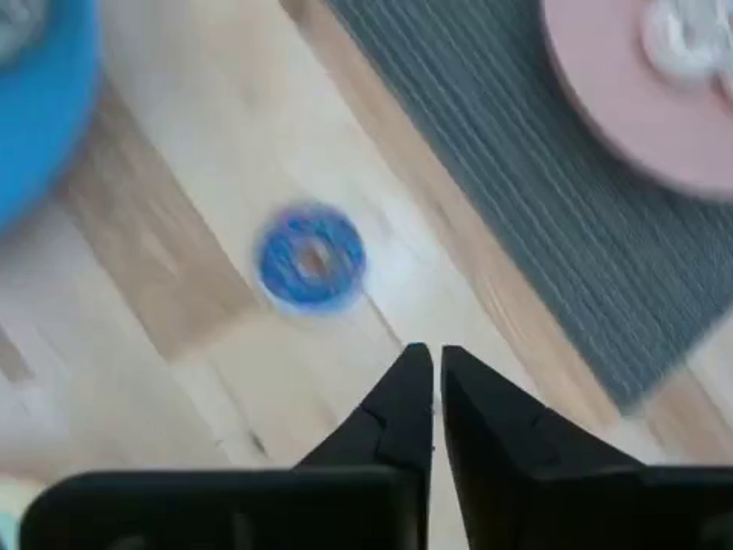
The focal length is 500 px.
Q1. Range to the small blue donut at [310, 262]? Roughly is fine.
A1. 22 cm

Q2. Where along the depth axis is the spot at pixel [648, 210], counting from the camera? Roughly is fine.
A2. 27 cm

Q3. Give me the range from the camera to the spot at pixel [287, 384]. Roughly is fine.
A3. 22 cm

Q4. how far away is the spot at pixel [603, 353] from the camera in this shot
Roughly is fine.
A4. 25 cm

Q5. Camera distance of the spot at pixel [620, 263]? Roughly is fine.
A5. 26 cm

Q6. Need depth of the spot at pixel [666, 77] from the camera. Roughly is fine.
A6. 27 cm

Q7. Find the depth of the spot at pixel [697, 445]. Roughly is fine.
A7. 25 cm

